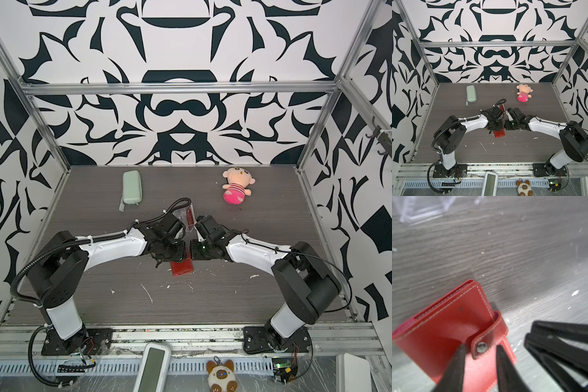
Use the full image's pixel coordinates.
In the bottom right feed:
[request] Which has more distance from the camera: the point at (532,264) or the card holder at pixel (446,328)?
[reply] the point at (532,264)
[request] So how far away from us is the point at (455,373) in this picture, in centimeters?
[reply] 6.7 centimeters
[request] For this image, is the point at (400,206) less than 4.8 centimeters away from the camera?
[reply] nope
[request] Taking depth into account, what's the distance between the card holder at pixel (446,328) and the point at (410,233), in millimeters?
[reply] 72 millimeters
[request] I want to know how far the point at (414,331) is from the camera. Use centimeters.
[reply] 7.4 centimeters
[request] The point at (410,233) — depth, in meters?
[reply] 0.073 meters
